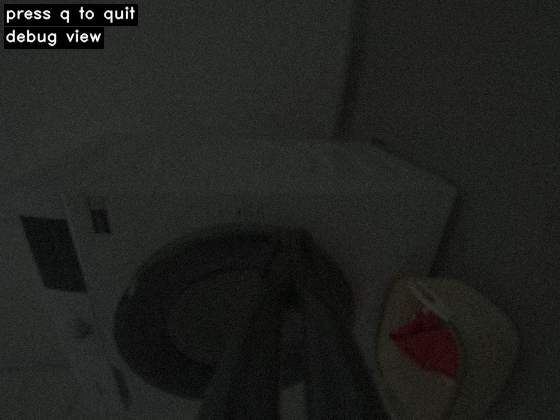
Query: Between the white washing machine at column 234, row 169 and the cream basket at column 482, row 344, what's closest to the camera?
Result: the cream basket
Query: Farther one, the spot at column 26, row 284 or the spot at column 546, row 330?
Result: the spot at column 26, row 284
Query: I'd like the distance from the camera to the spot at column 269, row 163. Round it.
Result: 63 cm
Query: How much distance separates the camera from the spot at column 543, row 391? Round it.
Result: 39 cm
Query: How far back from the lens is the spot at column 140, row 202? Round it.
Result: 45 cm
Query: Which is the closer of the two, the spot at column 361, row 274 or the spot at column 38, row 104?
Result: the spot at column 361, row 274
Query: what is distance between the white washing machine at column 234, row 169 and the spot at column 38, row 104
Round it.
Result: 77 cm
